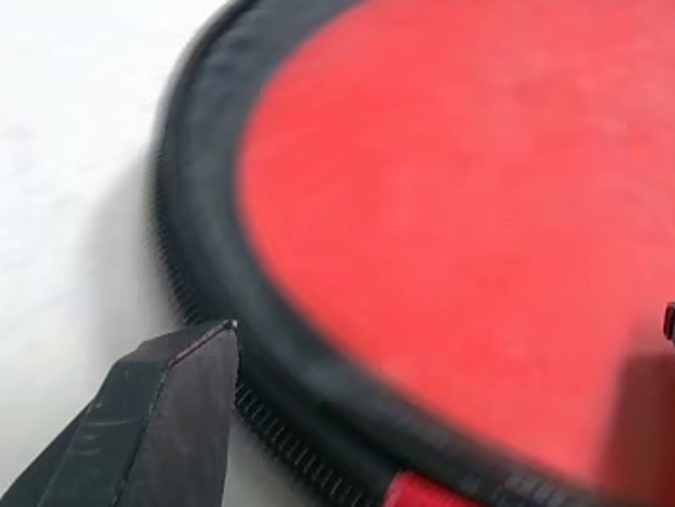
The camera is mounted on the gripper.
The distance separating the surface at <599, 226> and the surface at <293, 83> is roughly sixty-six millimetres.
In this image, the depth of the surface at <207, 261> is roughly one hundred twenty-four millimetres.
Between the surface at <8, 232> and the surface at <490, 362>, the one that comes first in depth is the surface at <490, 362>.
The estimated distance from the surface at <109, 287> to the surface at <8, 232> is twenty-seven millimetres.
